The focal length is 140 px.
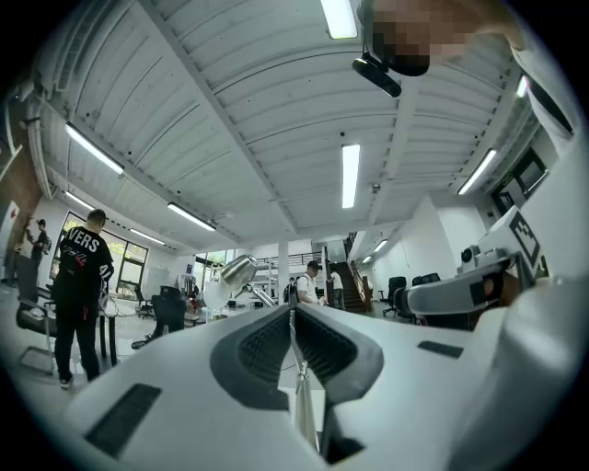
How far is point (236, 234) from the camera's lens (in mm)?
4040

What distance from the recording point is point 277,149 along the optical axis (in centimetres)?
172.5

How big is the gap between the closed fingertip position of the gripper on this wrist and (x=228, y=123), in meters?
1.874

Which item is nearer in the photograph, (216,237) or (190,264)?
(216,237)

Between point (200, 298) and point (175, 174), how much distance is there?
5768 mm

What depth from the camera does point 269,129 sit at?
144.6 cm

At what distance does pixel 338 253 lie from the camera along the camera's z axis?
214.55 inches

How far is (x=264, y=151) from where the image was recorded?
1736 millimetres

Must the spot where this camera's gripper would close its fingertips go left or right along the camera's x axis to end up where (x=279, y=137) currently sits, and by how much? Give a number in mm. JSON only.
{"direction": "left", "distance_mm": 197}

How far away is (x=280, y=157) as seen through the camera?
1.851 meters

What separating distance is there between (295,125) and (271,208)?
178.4cm

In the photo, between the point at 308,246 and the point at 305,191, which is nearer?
the point at 305,191

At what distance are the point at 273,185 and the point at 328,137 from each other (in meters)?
1.194

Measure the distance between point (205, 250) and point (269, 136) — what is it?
450.1 cm

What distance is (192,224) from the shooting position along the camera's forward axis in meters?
3.205

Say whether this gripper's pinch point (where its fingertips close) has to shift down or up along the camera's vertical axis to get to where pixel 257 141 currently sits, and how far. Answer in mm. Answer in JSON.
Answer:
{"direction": "up", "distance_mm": 1291}

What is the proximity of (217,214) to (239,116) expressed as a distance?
2305 millimetres

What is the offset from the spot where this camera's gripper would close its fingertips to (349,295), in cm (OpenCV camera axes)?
(218.8, 234.4, 496.6)

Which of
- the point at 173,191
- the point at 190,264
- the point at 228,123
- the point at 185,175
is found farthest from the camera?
the point at 190,264

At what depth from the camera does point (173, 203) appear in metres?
1.957

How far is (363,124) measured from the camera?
1.367m

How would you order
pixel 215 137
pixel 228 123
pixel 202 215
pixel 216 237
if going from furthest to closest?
pixel 216 237 > pixel 202 215 > pixel 215 137 > pixel 228 123

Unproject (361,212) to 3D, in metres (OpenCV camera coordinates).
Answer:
(1.697, -0.577, 3.293)

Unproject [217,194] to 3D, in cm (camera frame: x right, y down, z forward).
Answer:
(-146.4, -79.2, 241.7)

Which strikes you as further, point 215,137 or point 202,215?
point 202,215

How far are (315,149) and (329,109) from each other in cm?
57.5

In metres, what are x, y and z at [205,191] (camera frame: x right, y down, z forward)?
(-1.662, -0.829, 2.300)
